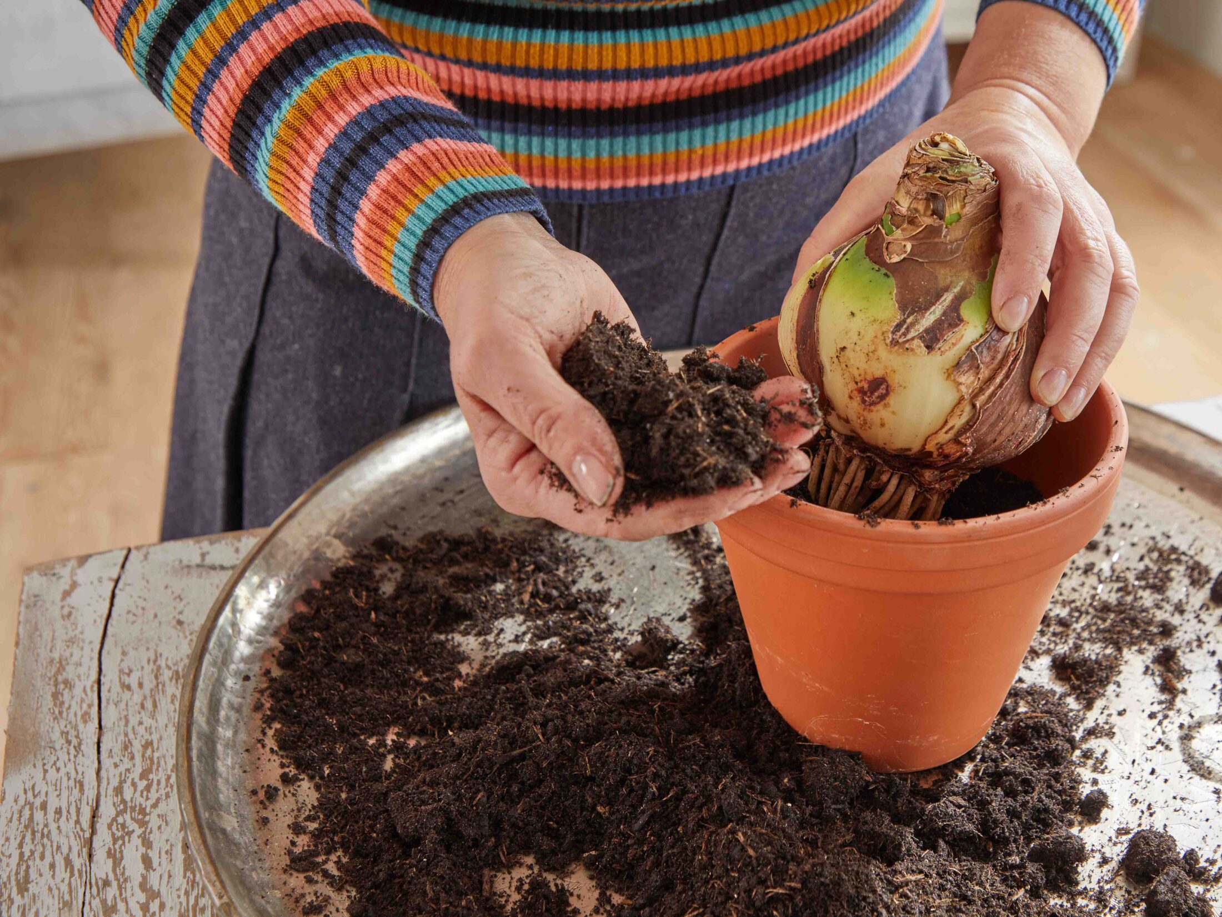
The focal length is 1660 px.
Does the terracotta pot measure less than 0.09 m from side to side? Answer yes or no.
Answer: no
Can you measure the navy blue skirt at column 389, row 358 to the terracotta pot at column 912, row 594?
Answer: 0.396 m
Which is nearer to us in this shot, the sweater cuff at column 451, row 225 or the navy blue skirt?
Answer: the sweater cuff
